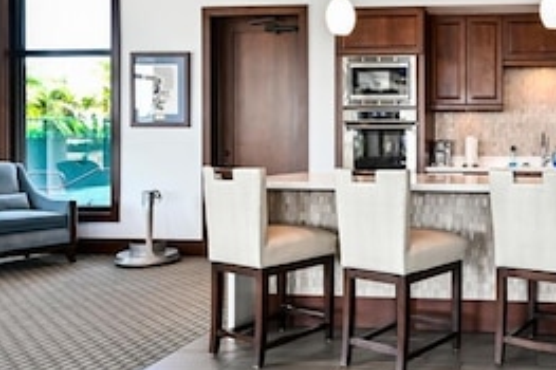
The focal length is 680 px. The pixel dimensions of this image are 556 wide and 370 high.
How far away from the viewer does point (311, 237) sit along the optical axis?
369cm

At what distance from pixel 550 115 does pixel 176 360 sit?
13.8ft

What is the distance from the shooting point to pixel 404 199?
3.13 meters

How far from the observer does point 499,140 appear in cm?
625

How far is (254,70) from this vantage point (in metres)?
7.16

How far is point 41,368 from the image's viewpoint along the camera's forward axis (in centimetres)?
373

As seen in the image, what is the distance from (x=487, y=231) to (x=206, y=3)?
14.3 feet

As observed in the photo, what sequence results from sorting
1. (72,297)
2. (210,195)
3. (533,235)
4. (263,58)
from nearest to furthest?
(533,235) → (210,195) → (72,297) → (263,58)

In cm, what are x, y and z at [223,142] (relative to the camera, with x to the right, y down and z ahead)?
(-52, -44, 730)

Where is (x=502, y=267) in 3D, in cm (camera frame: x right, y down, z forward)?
(111, 41, 322)

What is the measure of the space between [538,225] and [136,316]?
9.25 feet

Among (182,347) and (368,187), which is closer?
(368,187)

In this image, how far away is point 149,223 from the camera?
687 cm

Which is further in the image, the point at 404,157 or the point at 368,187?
the point at 404,157

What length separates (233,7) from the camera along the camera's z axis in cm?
700

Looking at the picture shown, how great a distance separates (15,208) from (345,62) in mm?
3341

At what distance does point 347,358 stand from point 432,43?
3.72m

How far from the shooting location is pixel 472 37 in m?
6.11

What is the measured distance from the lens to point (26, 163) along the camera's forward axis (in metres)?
7.91

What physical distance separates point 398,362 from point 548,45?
12.8 feet

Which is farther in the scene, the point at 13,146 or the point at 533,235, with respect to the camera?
the point at 13,146

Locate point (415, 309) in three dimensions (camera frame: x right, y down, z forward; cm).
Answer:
(83, 75, 401)

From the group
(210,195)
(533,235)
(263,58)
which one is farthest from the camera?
(263,58)
